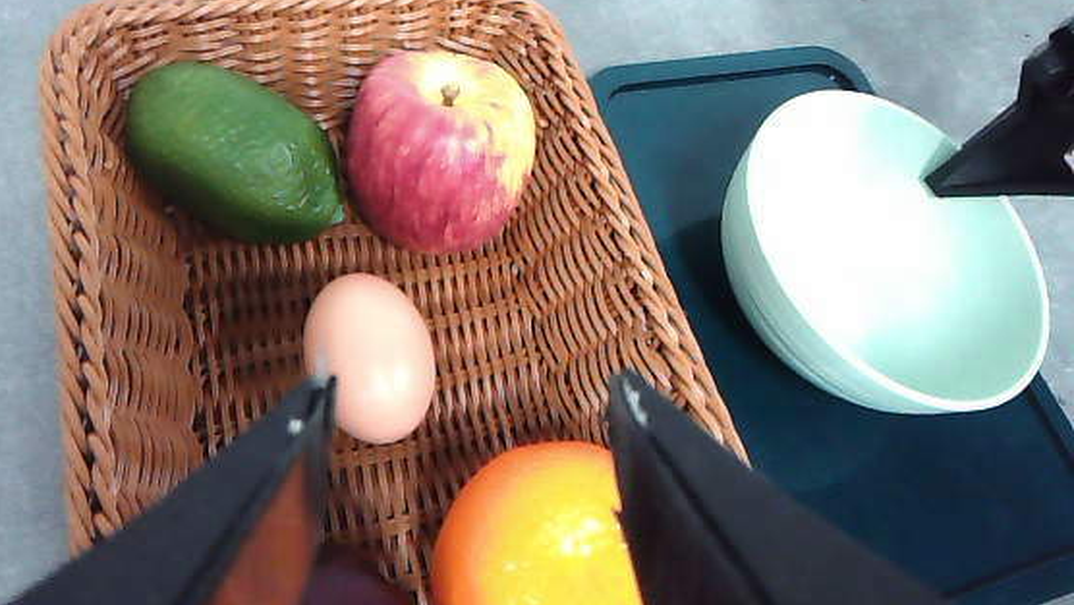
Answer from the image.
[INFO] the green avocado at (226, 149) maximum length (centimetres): 8.7
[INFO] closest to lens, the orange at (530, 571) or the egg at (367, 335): orange
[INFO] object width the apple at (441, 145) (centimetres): 6.7
